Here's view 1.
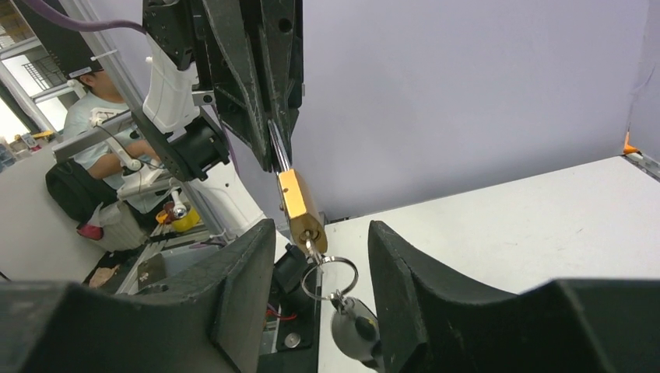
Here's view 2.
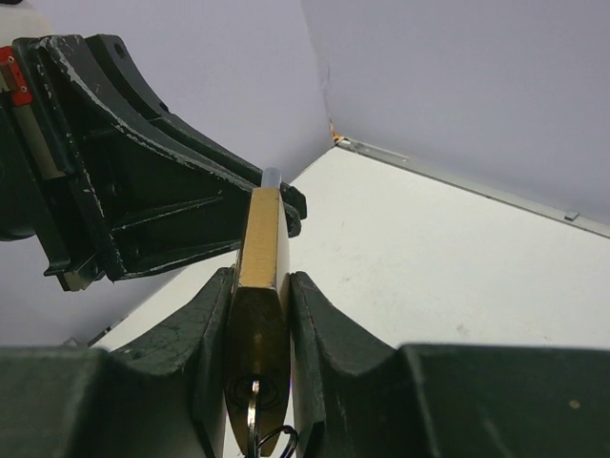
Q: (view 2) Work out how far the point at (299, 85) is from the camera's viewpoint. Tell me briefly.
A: Looks like 91.5 centimeters.
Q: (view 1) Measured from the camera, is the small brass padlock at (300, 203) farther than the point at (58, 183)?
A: no
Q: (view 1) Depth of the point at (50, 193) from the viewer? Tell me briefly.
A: Approximately 228.4 centimeters.
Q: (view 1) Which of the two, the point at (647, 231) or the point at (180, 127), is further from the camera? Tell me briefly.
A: The point at (647, 231), by depth.
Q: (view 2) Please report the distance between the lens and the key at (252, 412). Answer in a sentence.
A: Its depth is about 10.5 centimeters.
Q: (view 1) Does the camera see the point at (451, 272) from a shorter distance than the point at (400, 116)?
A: yes
